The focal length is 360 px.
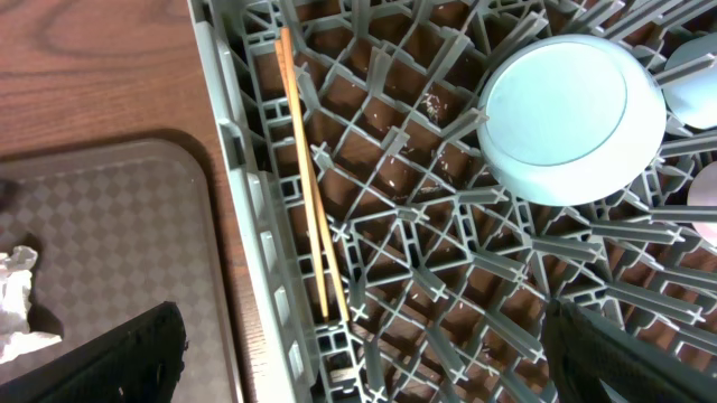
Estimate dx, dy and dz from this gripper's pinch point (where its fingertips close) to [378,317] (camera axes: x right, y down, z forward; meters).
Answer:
(0.020, 0.067, 0.220)

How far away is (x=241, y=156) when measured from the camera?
0.239 metres

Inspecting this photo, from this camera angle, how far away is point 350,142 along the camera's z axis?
32.0cm

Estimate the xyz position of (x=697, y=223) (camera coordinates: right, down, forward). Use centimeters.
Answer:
(28.1, 1.9, 29.6)

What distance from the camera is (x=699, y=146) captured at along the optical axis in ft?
0.899

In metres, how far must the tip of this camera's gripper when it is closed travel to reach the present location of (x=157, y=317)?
0.048

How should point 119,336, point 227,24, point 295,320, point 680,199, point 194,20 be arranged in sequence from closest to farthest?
point 119,336
point 194,20
point 295,320
point 227,24
point 680,199

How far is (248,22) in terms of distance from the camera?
12.34 inches

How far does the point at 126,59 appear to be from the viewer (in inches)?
12.75

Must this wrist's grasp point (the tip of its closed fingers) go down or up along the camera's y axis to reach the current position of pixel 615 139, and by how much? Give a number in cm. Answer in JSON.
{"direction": "up", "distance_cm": 7.0}

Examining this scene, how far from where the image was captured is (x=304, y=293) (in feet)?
0.991

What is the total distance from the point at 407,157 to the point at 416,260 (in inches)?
3.53

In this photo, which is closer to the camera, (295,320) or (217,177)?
(295,320)

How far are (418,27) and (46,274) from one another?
1.290 feet

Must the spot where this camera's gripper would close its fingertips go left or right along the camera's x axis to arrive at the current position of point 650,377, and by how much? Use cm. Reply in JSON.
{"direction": "right", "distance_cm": 4.8}

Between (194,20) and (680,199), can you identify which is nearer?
(194,20)

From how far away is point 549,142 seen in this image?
22.8 cm

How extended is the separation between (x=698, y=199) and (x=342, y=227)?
0.292 m

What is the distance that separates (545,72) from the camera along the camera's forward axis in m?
0.234

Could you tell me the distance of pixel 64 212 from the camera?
1.046 ft

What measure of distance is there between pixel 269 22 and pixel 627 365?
334 mm

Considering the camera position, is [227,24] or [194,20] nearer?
[194,20]

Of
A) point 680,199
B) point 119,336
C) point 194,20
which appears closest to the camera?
point 119,336

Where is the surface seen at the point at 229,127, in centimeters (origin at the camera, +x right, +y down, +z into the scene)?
(-8.0, -4.6, 22.9)

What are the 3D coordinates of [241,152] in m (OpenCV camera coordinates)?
(-0.075, -0.031, 0.241)

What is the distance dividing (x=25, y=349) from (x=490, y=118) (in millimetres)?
416

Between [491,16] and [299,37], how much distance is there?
0.165 metres
